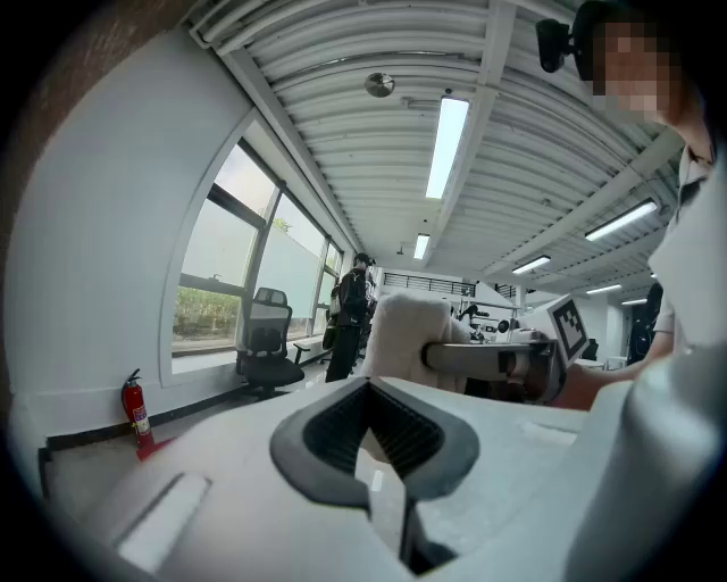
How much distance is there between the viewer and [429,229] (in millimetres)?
3167

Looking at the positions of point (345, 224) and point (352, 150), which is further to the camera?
point (345, 224)

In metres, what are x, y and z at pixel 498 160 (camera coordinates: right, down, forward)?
(1.466, -1.450, 1.318)

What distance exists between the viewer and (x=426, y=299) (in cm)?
16.3

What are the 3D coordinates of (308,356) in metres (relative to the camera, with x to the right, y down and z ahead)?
(-0.971, 1.107, 2.806)

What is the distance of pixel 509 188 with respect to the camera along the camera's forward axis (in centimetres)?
161.6

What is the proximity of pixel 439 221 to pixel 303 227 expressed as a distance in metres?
2.311

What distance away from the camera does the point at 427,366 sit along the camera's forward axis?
150 mm

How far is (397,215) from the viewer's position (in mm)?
2957

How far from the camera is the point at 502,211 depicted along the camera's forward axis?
208.9cm

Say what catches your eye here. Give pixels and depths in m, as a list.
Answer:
- cloth (403, 331): 0.157 m

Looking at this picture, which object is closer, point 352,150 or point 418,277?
point 352,150

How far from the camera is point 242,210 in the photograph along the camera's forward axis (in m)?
1.490

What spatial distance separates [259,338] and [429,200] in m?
2.892

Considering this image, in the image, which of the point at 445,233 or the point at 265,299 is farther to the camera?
the point at 445,233

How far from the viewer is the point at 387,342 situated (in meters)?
0.158

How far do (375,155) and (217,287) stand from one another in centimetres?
225.4

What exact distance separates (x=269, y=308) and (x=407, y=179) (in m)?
2.334
